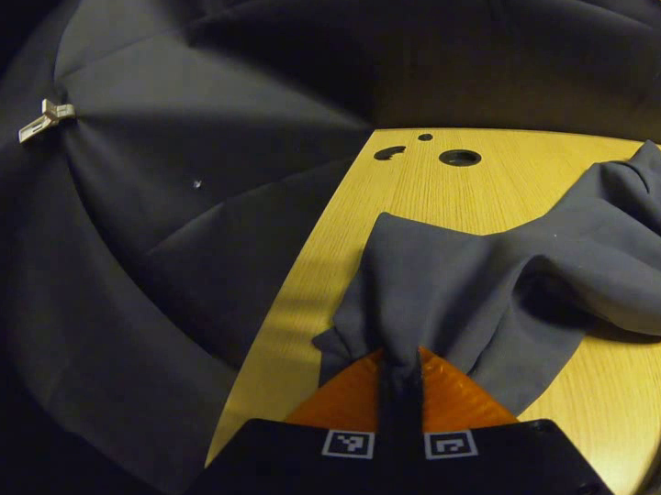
Between the point at (451, 189) and the point at (205, 263), the one closer to the camera is the point at (451, 189).
Relative to the camera, the point at (424, 15) sits at a depth of 24 centimetres.
The point at (477, 237) is at a depth of 16 centimetres.
Along the camera's viewing axis, the point at (431, 441) is 6 centimetres out.
From where the picture was taken, the point at (620, 176) is about 17 centimetres away.
From the lens, the point at (547, 394) is about 10 centimetres away.
The 3D distance between the point at (205, 263) and the point at (620, 176) comes to 57 centimetres.
